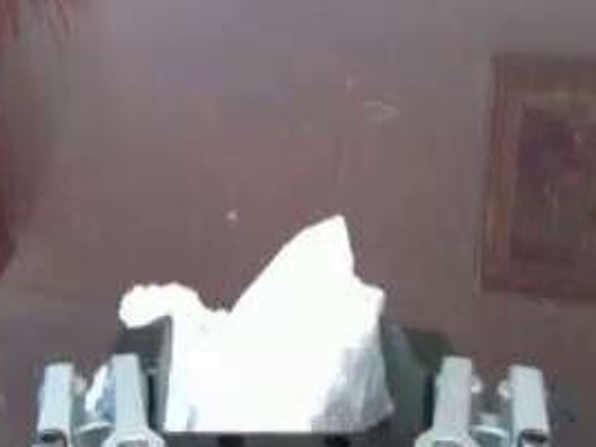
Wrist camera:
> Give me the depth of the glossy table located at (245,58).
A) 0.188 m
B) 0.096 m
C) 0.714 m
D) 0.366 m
D
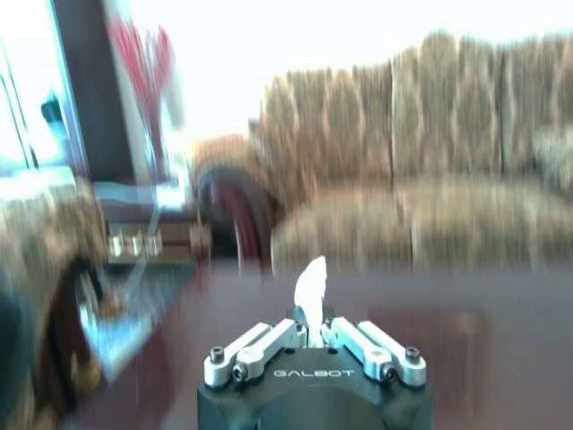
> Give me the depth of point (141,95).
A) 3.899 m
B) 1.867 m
B
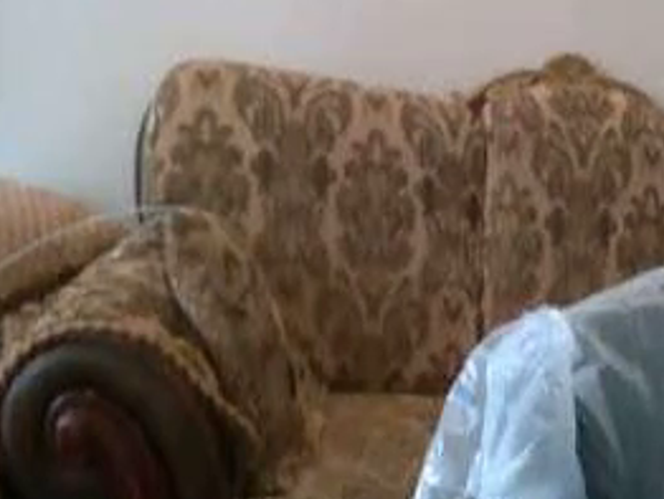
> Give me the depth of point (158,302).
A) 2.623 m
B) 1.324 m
B
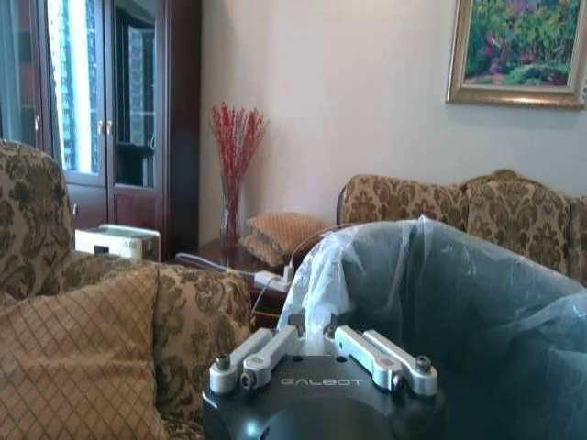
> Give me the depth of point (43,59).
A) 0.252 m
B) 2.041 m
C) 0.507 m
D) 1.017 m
B
